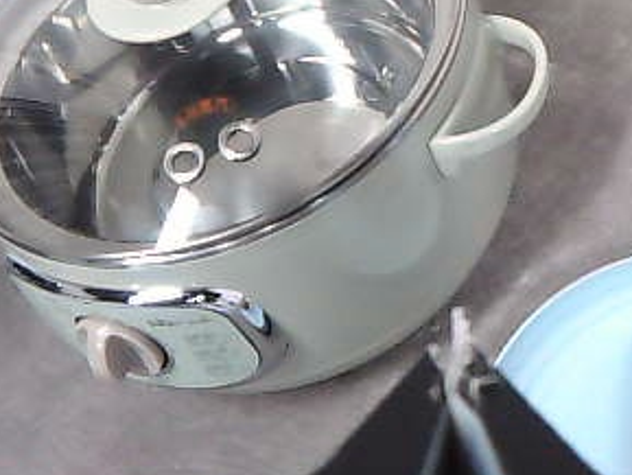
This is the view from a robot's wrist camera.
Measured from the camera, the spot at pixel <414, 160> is 38.7 cm away.
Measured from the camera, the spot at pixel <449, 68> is 38.7 cm away.
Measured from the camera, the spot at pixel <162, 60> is 53.0 cm away.
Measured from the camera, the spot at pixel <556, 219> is 48.8 cm away.
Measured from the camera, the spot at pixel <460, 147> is 38.3 cm away.
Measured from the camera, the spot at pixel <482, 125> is 40.3 cm away.
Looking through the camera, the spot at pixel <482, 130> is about 37.8 cm away.
